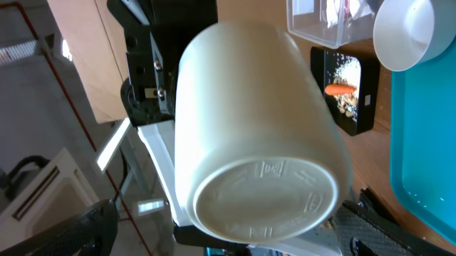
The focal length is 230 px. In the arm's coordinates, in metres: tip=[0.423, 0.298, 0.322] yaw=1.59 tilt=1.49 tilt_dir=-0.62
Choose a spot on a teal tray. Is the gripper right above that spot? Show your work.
Teal tray: pixel (423, 87)
Spot straight below the gripper: right of the picture
Error right in the picture ≈ -0.112 m
Error up in the picture ≈ -0.251 m
Picture right, in the arm's axes = (cos(yaw), sin(yaw)) = (cos(1.59), sin(1.59)) = (-0.019, 1.000)
Picture up, in the arm's axes = (-sin(yaw), cos(yaw)) = (-1.000, -0.019)
Move = error right × picture right + error up × picture up = -0.112 × (-0.019, 1.000) + (-0.251) × (-1.000, -0.019) = (0.253, -0.107) m
Target = tip + move = (0.423, 0.298) + (0.253, -0.107) = (0.676, 0.191) m
Length of the move = √(0.253² + (-0.107)²) = 0.275 m
Lined up (within 0.02 m)? 0.275 ≥ 0.02, so no
